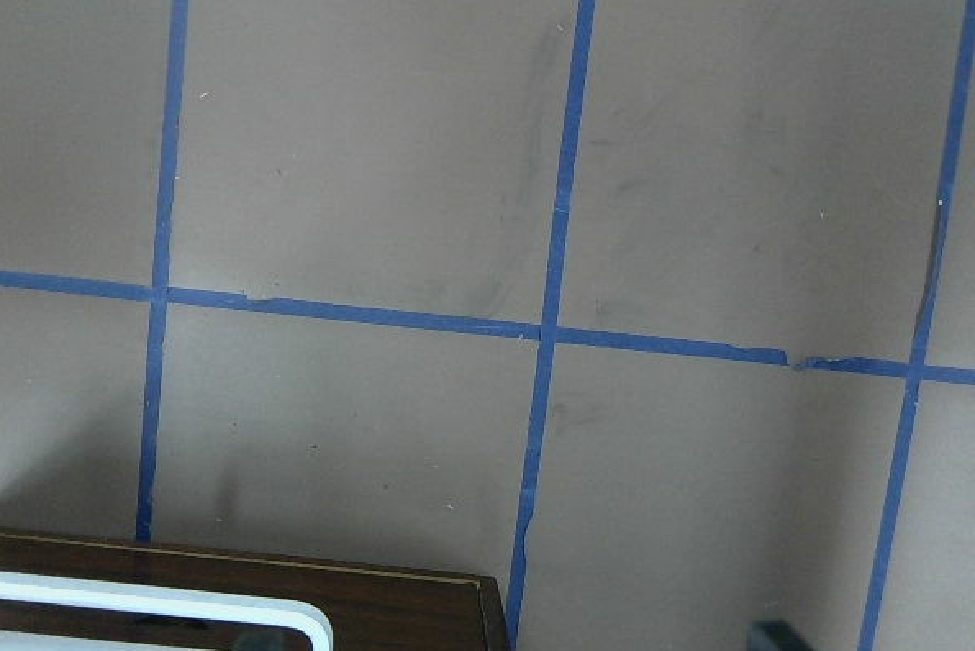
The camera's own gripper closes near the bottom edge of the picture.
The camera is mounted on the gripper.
How far away from the fingertips is the white bar handle at (41,589)?
Around 251 mm, I'd say.
